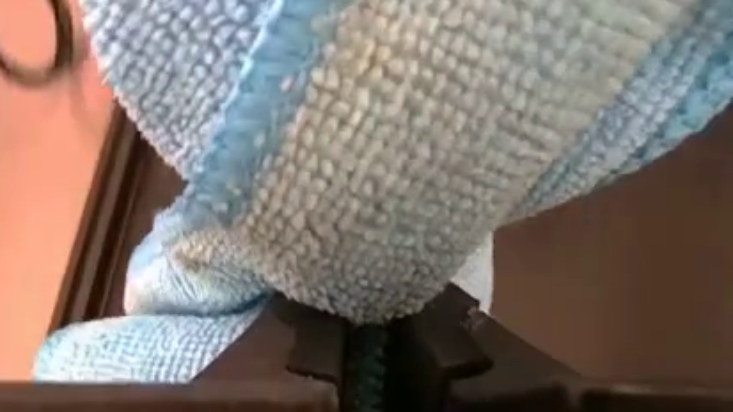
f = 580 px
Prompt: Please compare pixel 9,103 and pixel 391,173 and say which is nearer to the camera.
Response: Pixel 391,173

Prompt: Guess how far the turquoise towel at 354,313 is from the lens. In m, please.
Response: About 0.077 m

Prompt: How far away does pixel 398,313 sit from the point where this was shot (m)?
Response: About 0.077 m

